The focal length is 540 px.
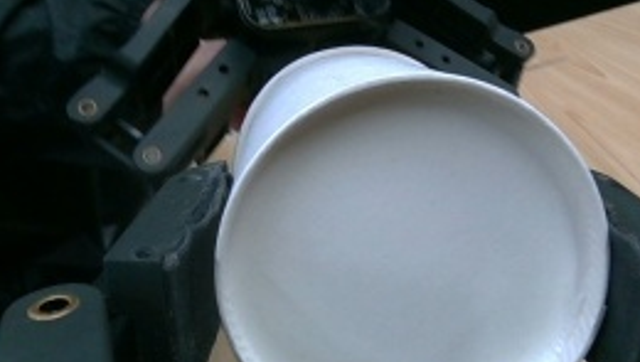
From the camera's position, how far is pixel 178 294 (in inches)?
2.82

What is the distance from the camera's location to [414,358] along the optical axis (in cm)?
8.0

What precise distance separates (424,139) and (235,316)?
38 mm

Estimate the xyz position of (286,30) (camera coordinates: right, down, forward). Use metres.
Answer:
(-0.010, -0.047, 0.168)

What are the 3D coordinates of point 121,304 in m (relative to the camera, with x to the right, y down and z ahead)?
(-0.026, 0.016, 0.071)

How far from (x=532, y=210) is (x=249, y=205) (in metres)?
0.042

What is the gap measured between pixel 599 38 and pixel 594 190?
0.493 m

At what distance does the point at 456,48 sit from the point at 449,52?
0.059ft

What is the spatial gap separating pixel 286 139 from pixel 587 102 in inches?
15.72

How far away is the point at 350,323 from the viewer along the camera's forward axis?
0.080 metres

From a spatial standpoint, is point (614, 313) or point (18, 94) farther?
point (18, 94)

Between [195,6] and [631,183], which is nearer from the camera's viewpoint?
[195,6]

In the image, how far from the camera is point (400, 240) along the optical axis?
3.12 inches

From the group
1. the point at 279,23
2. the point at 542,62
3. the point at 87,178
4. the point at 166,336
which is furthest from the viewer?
the point at 542,62

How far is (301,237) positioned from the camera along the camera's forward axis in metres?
0.079

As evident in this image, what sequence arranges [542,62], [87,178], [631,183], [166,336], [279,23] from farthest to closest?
[542,62], [87,178], [631,183], [279,23], [166,336]

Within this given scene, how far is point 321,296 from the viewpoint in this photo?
0.262 feet

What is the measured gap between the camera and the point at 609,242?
7.8cm

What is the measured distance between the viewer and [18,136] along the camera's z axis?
347 millimetres

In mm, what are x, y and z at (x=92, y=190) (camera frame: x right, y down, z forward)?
(-172, 7, 411)

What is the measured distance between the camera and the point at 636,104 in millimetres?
391

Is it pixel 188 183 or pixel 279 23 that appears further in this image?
pixel 279 23
